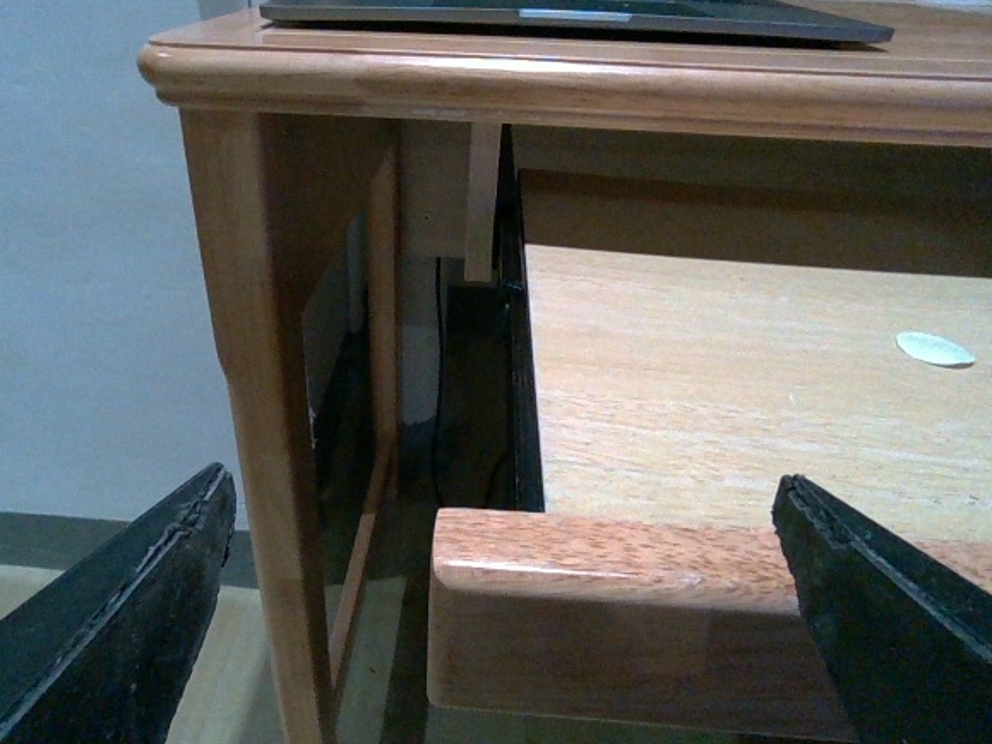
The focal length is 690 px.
<question>Figure out whether the desk leg located at (235,153) lies left or right of the hand.</question>
<answer>left</answer>
<question>Would moving the gripper 59 cm in its pointing direction leave it still before the desk leg located at (235,153)? Reply YES or NO.</question>
<answer>NO</answer>
